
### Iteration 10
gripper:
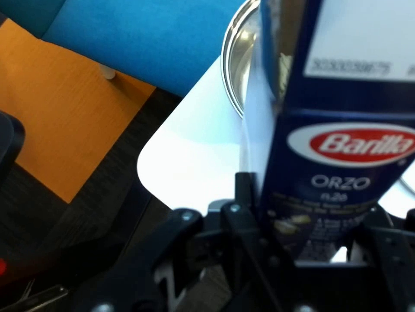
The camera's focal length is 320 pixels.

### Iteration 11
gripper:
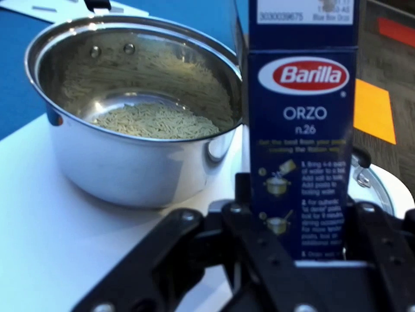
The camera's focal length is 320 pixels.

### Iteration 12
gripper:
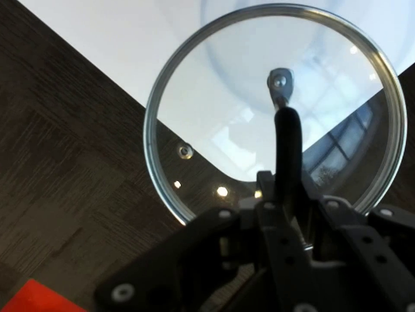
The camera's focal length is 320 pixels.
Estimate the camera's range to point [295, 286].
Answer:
8 cm
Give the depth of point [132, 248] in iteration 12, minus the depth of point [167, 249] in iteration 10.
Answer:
111 cm
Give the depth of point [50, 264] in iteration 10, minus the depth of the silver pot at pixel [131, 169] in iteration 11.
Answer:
41 cm
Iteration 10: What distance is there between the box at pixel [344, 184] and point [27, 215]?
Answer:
120 cm
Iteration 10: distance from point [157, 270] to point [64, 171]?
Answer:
110 cm
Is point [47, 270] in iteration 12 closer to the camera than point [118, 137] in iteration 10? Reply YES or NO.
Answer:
NO
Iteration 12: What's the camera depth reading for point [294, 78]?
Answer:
22 cm
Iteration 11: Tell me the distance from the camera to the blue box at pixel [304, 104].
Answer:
12 cm
